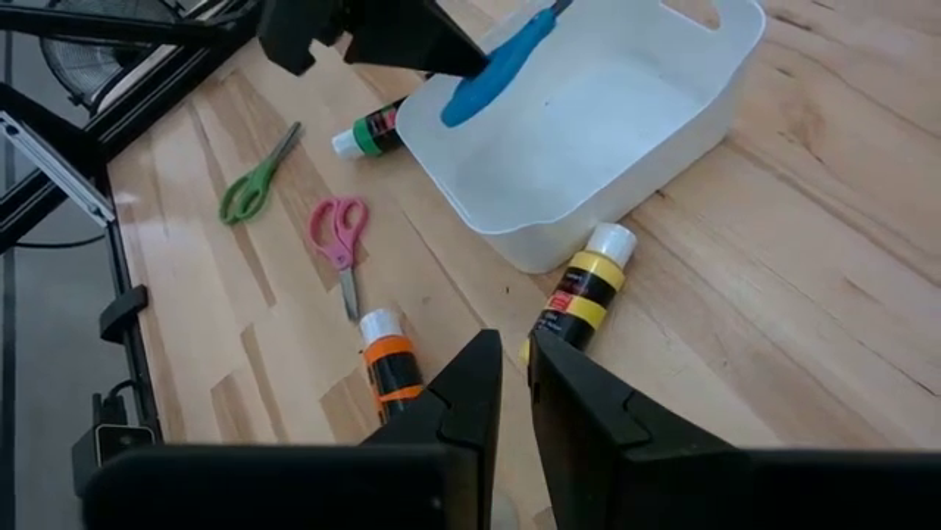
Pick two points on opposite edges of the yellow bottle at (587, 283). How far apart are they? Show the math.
Actual size ~ 3.2 cm
Endpoints: (564, 271), (612, 298)
Size in the image = sqrt((612 - 564)**2 + (298 - 271)**2) = 55 px
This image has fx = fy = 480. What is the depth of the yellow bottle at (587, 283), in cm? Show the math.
Depth = focal length * actual size / size in the image = 480 * 3.2 / 55 = 27.9 cm
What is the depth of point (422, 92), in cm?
32.5
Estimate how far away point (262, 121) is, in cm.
52.2
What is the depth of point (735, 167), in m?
0.307
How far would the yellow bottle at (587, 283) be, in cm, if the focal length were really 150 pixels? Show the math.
Depth = focal length * actual size / size in the image = 150 * 3.2 / 55 = 8.7 cm
